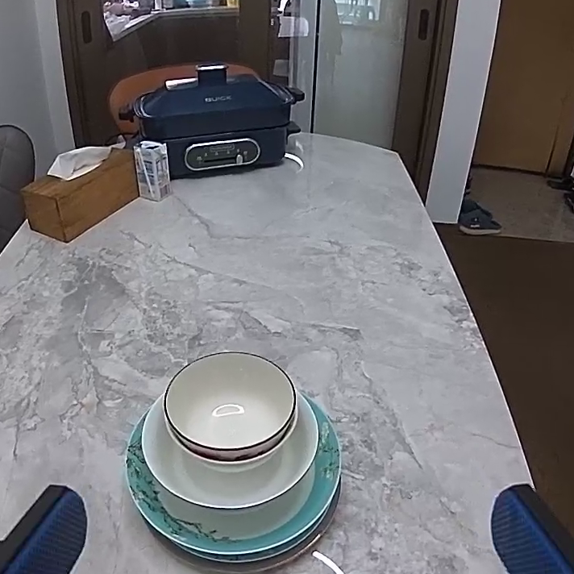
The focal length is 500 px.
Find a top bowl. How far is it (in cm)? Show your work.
Position in the image: (229, 405)
Edge pixels: (163, 407), (296, 407)
Size in the image = 296 - 163 = 133 px
Real size: about 11.5 cm
Depth = focal length * real size / size in the image = 500 * 11.5 / 133 = 43.2 cm
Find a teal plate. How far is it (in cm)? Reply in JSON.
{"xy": [193, 535], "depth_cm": 40.4}
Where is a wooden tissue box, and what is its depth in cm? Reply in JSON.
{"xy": [64, 211], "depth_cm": 75.9}
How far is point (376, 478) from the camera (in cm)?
48.7
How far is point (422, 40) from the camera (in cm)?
171.3
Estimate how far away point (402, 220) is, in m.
0.865
